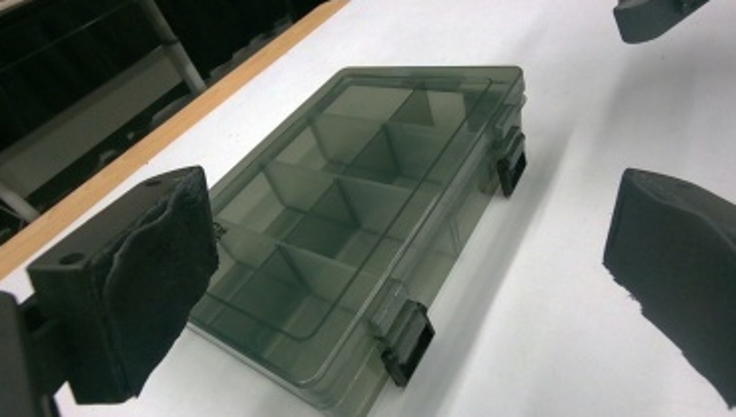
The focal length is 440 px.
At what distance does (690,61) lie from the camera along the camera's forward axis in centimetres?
28.6

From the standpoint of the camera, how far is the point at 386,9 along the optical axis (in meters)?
0.519

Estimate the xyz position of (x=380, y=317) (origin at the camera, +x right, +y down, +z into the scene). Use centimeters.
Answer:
(0.4, 4.0, 16.0)

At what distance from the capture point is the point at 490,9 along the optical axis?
439 mm

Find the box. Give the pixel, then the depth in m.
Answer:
(355, 225), 0.251 m

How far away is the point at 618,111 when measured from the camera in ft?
0.883

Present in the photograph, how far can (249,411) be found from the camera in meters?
0.196

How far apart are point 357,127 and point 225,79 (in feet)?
1.141

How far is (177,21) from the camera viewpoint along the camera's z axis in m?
1.779

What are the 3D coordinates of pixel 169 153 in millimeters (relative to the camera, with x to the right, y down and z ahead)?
(-180, -50, 399)

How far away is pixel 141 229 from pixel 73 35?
76.64 inches

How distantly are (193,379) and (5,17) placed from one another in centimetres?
104.2

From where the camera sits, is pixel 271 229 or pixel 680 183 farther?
pixel 271 229

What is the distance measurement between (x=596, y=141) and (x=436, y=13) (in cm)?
28.2

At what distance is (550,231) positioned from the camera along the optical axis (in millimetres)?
219

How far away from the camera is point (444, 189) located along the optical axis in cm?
19.2

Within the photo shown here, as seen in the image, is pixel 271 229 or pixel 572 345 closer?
pixel 572 345

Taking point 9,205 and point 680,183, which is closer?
point 680,183
